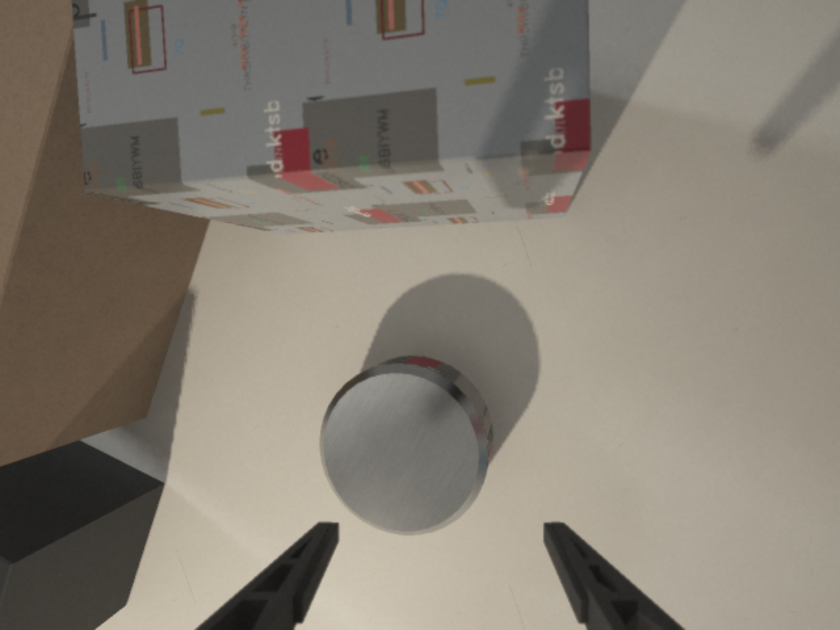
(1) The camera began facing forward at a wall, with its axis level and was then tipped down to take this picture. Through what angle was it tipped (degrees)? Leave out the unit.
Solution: 76
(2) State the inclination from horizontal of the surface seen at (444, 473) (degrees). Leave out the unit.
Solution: 0
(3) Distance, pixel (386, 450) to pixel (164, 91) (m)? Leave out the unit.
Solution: 0.167
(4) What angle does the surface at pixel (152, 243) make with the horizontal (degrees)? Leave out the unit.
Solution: 90
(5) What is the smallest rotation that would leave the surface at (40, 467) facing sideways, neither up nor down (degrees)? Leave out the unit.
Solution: 0
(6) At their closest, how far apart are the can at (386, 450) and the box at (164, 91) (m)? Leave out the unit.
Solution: 0.069
